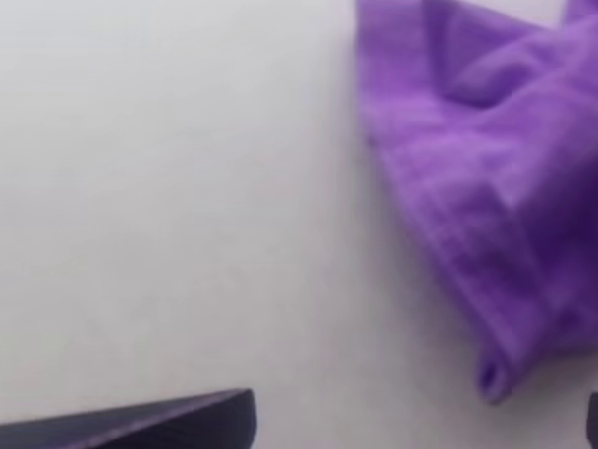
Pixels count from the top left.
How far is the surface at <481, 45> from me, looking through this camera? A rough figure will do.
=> 18 centimetres
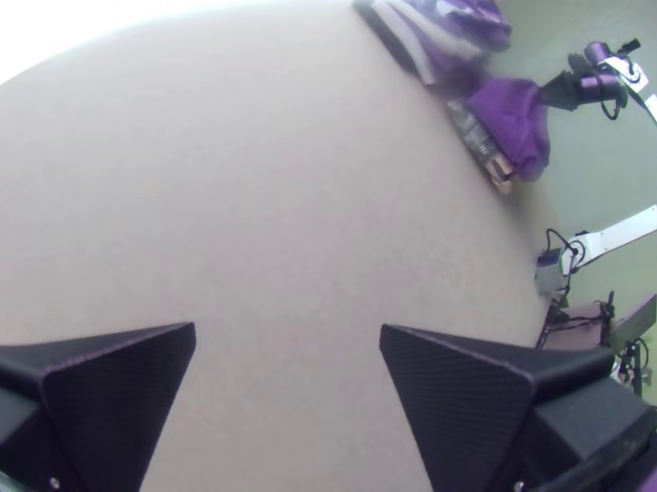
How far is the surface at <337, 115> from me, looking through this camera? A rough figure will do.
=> 36 centimetres
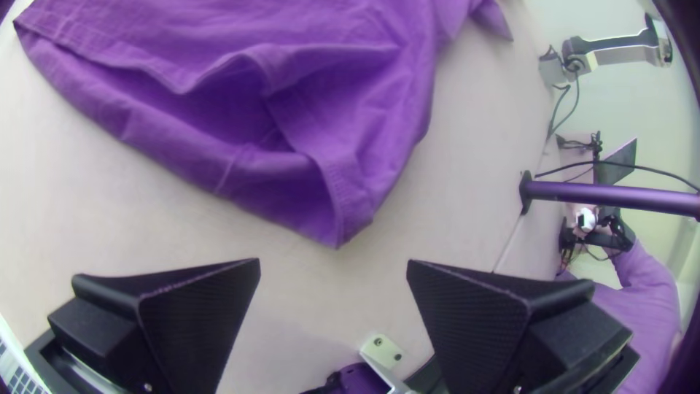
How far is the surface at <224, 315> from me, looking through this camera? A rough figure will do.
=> 8 centimetres
